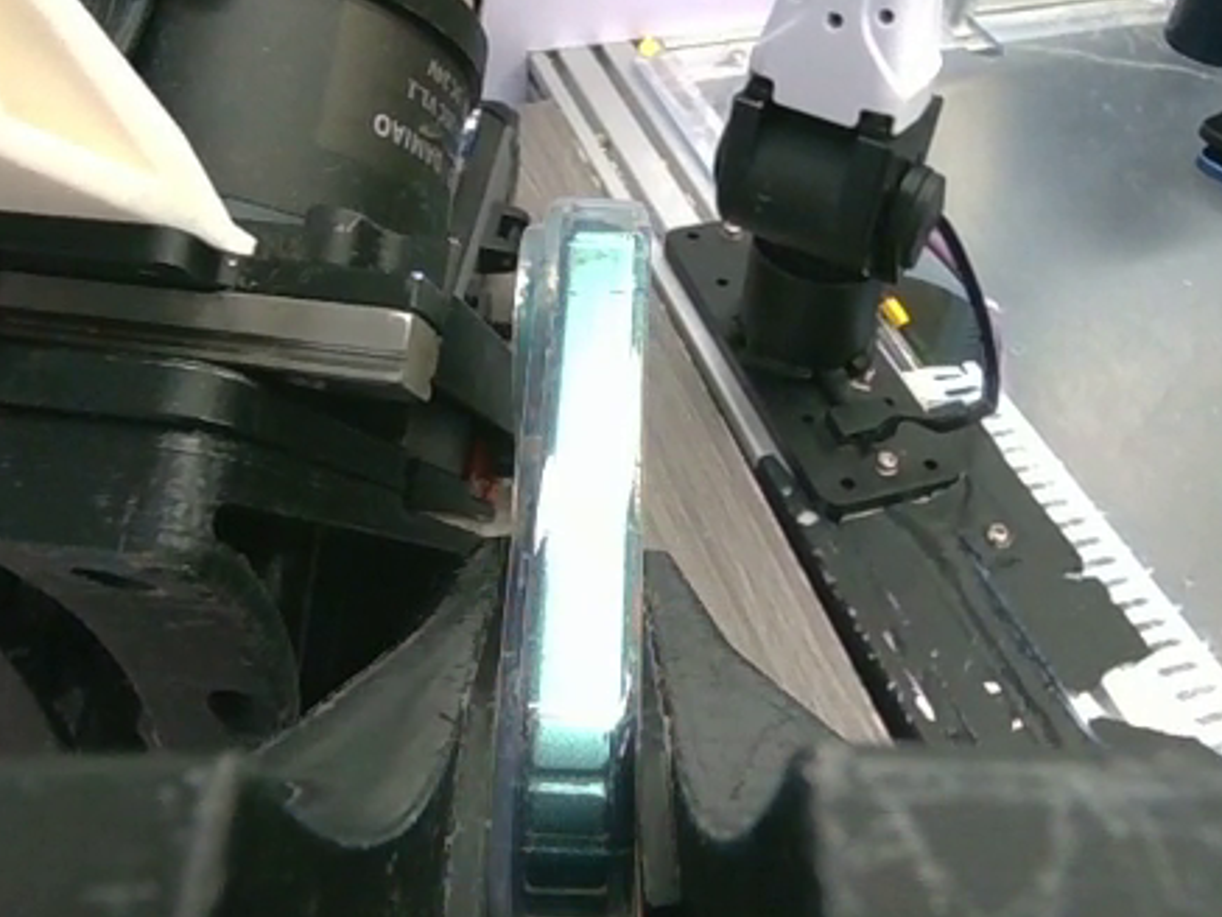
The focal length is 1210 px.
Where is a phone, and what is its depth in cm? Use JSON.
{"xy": [577, 443], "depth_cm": 10.3}
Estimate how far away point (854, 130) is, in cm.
45.7
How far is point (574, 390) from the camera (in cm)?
10.6
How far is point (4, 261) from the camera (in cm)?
10.4
